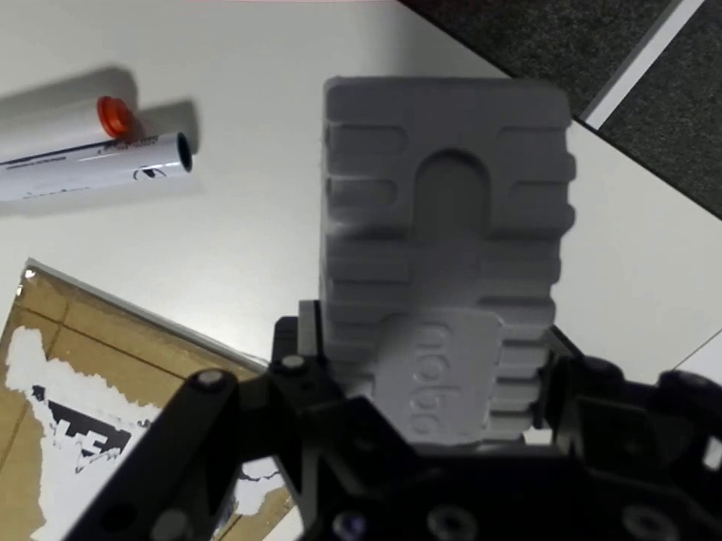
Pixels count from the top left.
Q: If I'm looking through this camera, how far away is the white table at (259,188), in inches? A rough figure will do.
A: roughly 10 inches
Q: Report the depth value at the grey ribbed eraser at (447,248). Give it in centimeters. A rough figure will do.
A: roughly 13 centimeters
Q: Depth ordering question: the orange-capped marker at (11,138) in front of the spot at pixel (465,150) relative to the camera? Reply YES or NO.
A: NO
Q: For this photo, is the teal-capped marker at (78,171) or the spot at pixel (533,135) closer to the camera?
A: the spot at pixel (533,135)
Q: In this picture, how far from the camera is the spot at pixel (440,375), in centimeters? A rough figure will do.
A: roughly 14 centimeters
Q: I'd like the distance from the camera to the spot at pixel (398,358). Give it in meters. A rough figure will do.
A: roughly 0.14 meters
